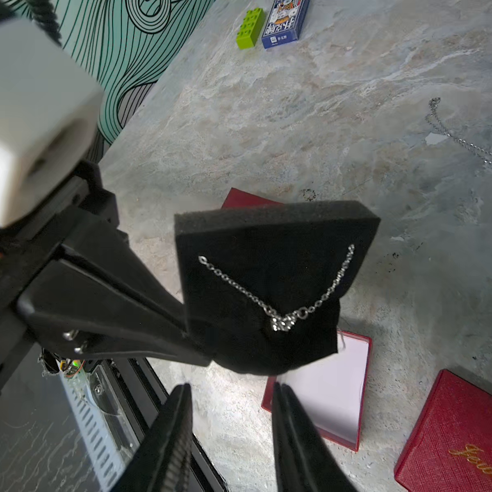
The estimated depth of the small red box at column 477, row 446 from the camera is 189 mm.
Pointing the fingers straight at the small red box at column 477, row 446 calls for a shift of 171 mm right and 113 mm down.
